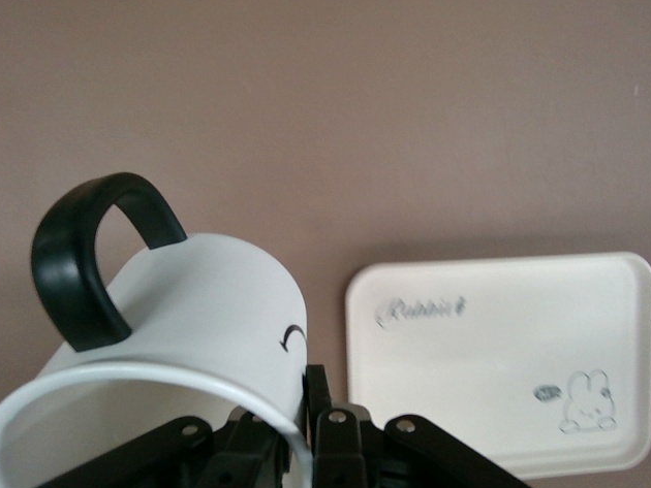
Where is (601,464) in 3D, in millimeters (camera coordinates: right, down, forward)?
(282, 226, 400)

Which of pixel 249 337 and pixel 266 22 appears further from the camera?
pixel 266 22

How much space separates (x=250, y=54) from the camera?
0.359 metres

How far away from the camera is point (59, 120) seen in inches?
13.77

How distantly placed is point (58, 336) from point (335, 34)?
37.1 cm

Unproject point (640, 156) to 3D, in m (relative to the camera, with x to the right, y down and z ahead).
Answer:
(0.311, -0.087, 0.391)

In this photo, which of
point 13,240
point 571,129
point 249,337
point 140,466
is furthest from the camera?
point 571,129

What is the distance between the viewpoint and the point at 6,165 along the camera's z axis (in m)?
0.349

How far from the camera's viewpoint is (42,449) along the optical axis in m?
0.130

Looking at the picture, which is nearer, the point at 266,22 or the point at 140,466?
the point at 140,466

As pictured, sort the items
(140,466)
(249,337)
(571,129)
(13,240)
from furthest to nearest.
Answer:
1. (571,129)
2. (13,240)
3. (249,337)
4. (140,466)

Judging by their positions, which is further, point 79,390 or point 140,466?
point 79,390

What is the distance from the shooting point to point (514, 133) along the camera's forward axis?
0.381 m

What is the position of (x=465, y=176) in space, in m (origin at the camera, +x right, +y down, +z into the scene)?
(0.133, -0.064, 0.379)

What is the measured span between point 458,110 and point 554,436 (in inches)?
13.39

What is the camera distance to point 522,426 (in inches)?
15.55

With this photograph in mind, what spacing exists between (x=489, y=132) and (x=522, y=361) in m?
0.227

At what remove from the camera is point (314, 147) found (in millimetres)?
368

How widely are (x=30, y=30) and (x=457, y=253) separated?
0.425m

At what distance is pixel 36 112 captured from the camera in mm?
348

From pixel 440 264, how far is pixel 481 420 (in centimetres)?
16.2

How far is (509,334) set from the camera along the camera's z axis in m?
0.389

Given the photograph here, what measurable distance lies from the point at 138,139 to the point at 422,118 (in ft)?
0.844
